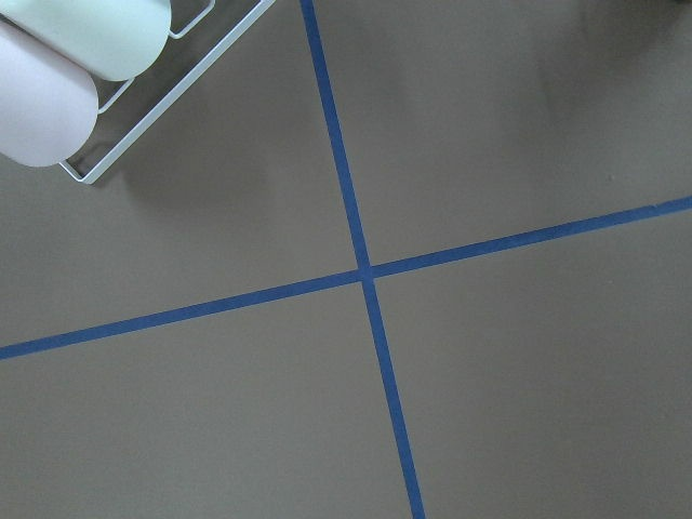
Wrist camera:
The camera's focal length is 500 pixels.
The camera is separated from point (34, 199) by 0.405 meters.
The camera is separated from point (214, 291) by 0.400 meters.
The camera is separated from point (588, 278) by 0.391 meters.
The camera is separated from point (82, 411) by 0.403 meters.
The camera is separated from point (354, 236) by 0.397 meters.
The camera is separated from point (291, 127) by 0.399 meters.
